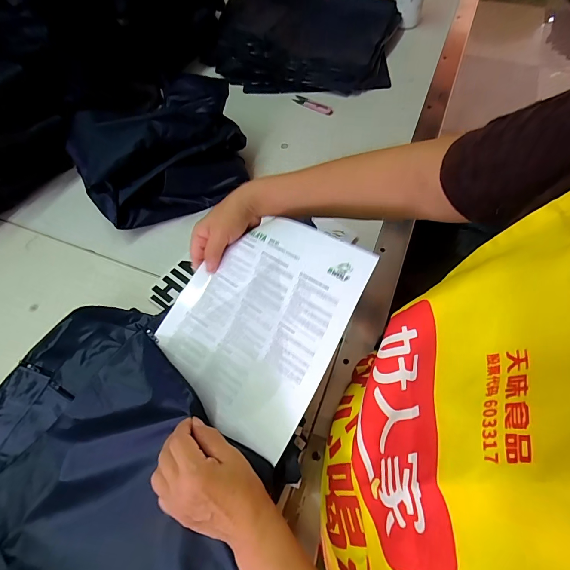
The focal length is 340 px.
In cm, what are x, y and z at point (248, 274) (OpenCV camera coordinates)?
(-4.3, -1.2, 39.7)

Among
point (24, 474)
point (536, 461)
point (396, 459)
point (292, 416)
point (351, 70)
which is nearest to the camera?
point (536, 461)

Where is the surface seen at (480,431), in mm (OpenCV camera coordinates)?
(98, 73, 169)

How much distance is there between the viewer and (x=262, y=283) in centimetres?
38.5

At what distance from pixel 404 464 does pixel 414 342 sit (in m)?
0.08

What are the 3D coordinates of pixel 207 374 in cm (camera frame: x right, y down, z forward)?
(-9.0, 10.4, 39.3)

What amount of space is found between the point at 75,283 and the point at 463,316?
572mm

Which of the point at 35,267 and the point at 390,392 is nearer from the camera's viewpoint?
the point at 390,392

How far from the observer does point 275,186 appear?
0.40 m

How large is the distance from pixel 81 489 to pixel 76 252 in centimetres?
37.9

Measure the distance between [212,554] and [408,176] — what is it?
421 mm

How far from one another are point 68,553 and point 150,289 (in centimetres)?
32.6

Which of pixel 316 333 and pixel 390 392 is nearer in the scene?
pixel 390 392

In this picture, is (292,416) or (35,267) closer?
(292,416)

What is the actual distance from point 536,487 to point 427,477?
2.36 inches

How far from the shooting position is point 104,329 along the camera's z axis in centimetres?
44.6

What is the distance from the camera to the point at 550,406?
6.09 inches

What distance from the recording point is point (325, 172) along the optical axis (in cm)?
38.4

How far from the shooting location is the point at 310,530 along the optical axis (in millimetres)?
447

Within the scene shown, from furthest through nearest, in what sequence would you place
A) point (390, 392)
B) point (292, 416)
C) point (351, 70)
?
1. point (351, 70)
2. point (292, 416)
3. point (390, 392)

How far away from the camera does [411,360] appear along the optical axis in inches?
9.55

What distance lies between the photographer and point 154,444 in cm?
36.3

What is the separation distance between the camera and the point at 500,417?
6.56 inches
